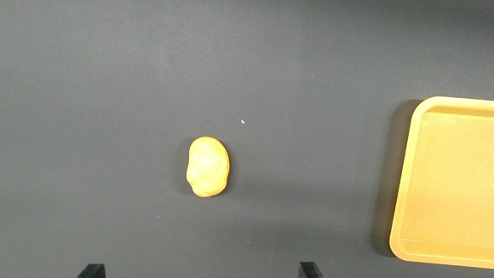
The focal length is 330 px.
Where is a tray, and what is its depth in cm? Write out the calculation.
Pixel: (444, 213)
Edge pixels: (441, 263), (454, 98)
Apparent span = √((454 − 441)² + (263 − 98)²) = 166 px
Real span ≈ 26.5 cm
Distance = focal length × real span / apparent span = 330 × 26.5 / 166 = 52.7 cm
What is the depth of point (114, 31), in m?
0.51
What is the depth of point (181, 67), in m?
0.52
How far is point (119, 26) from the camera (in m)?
0.51
